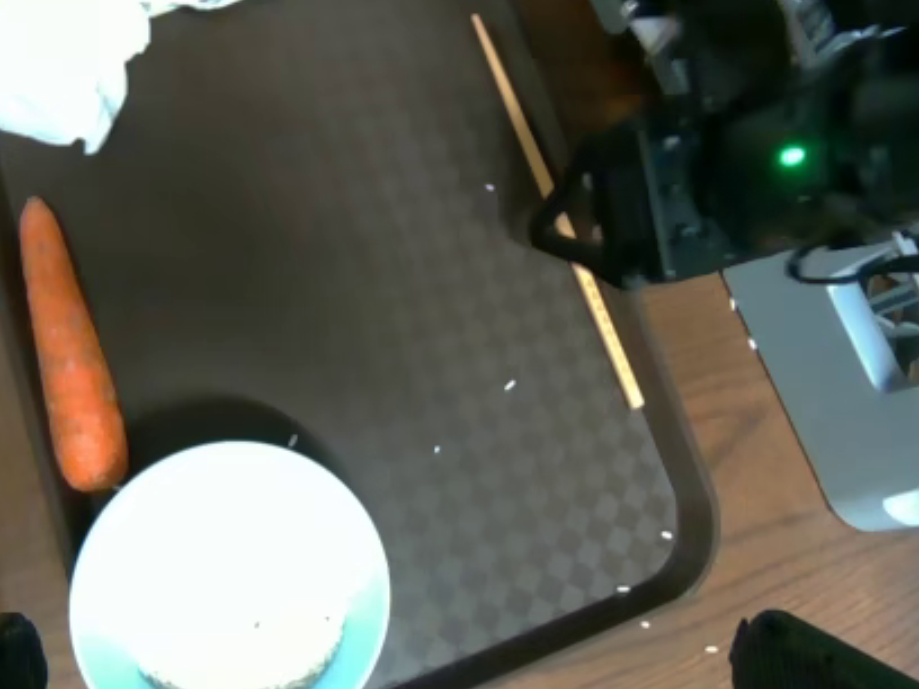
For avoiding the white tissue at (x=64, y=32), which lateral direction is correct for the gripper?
Right.
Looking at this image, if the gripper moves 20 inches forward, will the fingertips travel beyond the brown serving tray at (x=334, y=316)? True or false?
True.
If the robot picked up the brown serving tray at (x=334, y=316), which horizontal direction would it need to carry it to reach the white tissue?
Left.
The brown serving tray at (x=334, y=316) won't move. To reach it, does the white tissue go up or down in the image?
Down.
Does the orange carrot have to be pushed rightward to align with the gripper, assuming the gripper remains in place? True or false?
True.
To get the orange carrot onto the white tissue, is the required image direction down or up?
Up.
